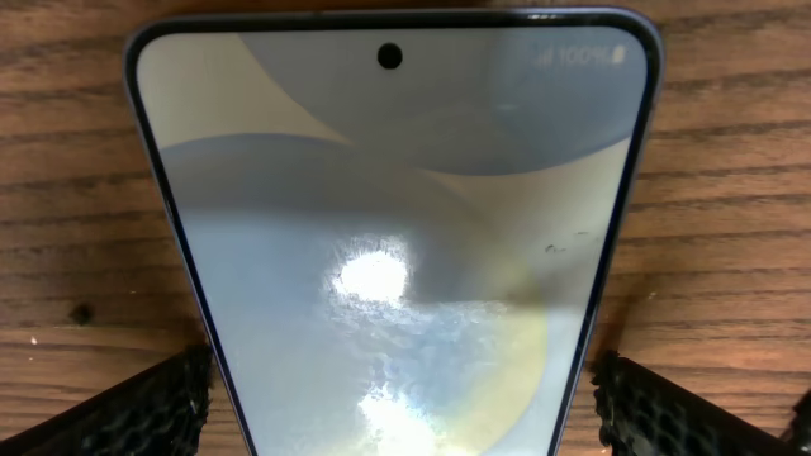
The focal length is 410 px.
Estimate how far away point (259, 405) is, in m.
0.095
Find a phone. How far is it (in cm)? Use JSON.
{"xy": [395, 150], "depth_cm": 6.6}
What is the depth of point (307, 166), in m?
0.067
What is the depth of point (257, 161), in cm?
6.7
